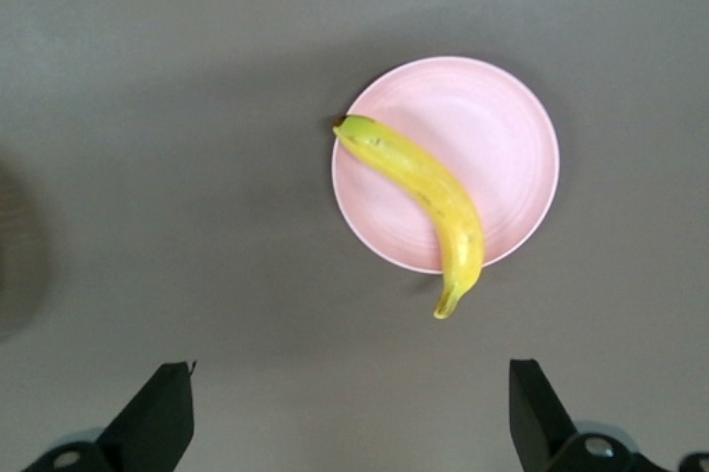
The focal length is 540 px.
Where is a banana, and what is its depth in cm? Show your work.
Pixel: (380, 148)
Edges: (378, 121), (469, 289)
Apparent size = sqrt((469 - 378)^2 + (289 - 121)^2) = 191 px
True size ≈ 16.6 cm
Distance from the camera = focal length * true size / apparent size = 540 * 16.6 / 191 = 46.9 cm
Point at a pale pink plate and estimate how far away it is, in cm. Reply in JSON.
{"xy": [458, 106], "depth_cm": 47.6}
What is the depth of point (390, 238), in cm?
50.3
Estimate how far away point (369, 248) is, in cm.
52.3
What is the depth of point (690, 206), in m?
0.50
